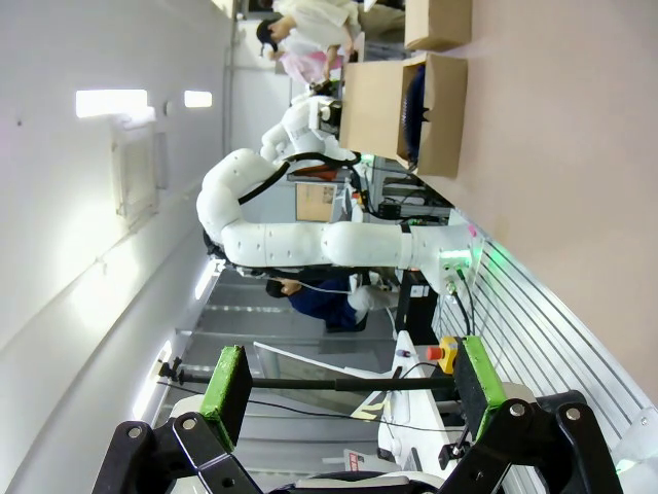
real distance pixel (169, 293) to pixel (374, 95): 3.3 m.
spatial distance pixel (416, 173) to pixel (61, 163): 2.1 m.
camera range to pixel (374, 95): 1.0 m.
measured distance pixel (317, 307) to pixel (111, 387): 1.8 m.
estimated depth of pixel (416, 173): 0.7 m.
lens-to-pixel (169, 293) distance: 3.6 m.
